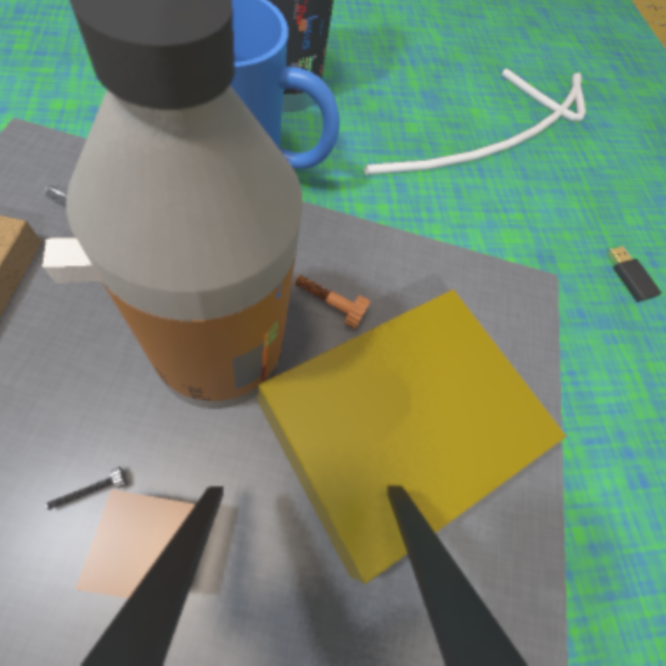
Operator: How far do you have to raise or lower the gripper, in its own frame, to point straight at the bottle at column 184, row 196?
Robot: up by 98 millimeters
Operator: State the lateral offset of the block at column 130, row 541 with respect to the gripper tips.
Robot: left by 68 millimeters
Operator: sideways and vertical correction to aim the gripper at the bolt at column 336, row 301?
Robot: right by 18 millimeters; up by 62 millimeters
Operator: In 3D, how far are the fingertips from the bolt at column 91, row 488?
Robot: 108 millimeters
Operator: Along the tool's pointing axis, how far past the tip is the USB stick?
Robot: 149 millimeters
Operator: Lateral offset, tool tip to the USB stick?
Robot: right by 232 millimeters
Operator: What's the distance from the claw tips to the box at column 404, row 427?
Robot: 64 millimeters
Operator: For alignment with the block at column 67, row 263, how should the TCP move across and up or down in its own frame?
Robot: left by 129 millimeters; up by 84 millimeters
